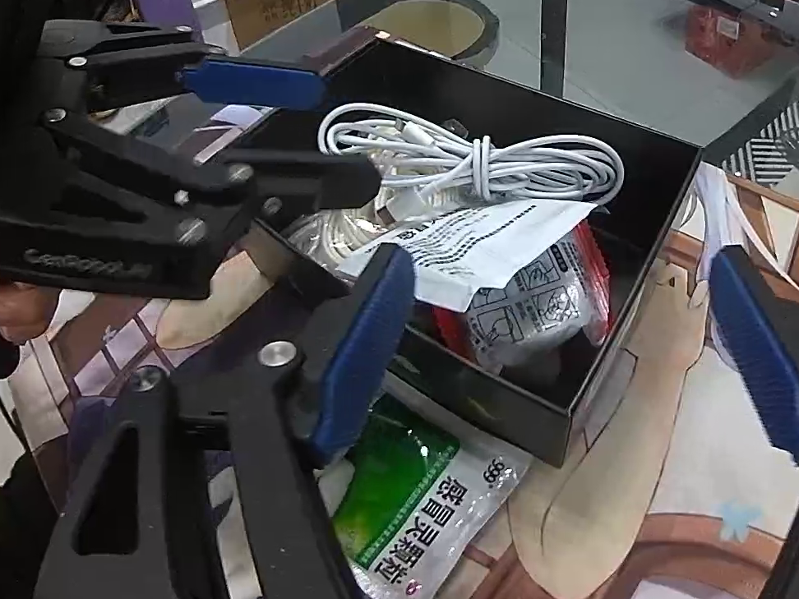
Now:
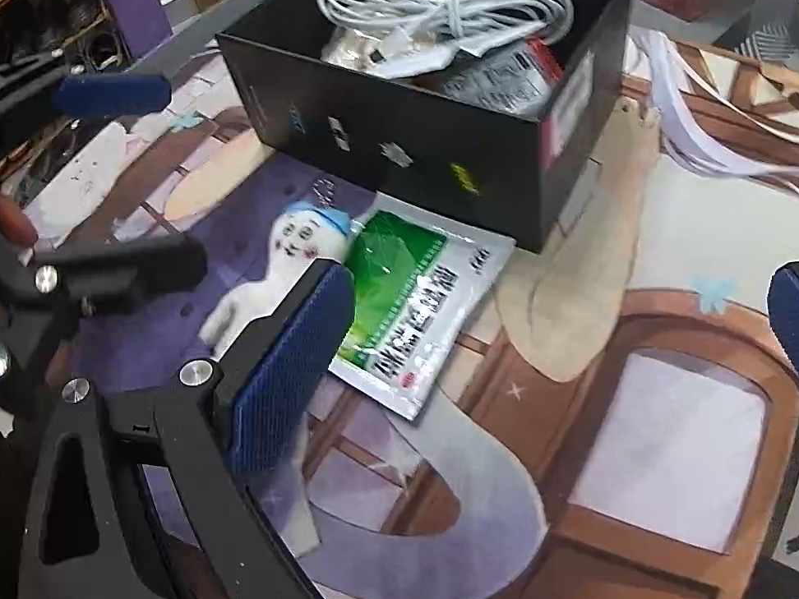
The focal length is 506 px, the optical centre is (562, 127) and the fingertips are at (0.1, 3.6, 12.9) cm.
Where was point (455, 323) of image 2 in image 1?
[462, 539]
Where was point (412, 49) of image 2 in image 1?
[426, 218]
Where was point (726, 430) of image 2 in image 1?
out of view
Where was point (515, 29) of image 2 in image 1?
[553, 193]
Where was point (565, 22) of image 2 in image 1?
[614, 186]
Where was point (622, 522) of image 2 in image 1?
out of view
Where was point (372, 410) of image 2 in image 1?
out of view
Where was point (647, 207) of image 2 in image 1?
[682, 416]
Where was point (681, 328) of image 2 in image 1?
[698, 555]
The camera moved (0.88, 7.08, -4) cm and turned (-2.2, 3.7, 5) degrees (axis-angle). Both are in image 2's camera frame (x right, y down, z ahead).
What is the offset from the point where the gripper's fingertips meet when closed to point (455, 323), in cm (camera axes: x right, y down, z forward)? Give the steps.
Same point in image 1: (462, 539)
Lens distortion: too large to triangulate
Depth by eye: about 17.3 cm
Right of the camera: about -4.0 cm
Down from the camera: about 7.2 cm
From the fingertips = (right, down, depth) - fingertips = (-4.0, 7.2, 17.3) - (0.1, 3.6, 12.9) = (-4.1, 3.6, 4.4) cm
Between the fingers? no
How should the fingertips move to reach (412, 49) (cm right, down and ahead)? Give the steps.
Same point in image 1: (426, 218)
Lens distortion: small
Corrected for the turn = (426, 218) rotated by (2.2, -3.7, -5) degrees = (399, 213)
Parallax in y = 213 - 49 = 164 px
Pixels from centre = 213 - 127 = 86 px
Depth = (focal length * move down - pixels from centre * move ahead) / parallax = (506 * 7.08 - 86 * (-4)) / 164 = (3582.48 - (-344)) / 164 = 3926.48 / 164 = 23.9 cm
Right of the camera: about -7.4 cm
Down from the camera: about -3.8 cm
From the fingertips = (right, down, depth) - fingertips = (-7.4, -3.8, 23.9) - (0.1, 3.6, 12.9) = (-7.5, -7.4, 11.0) cm
Between the fingers? no
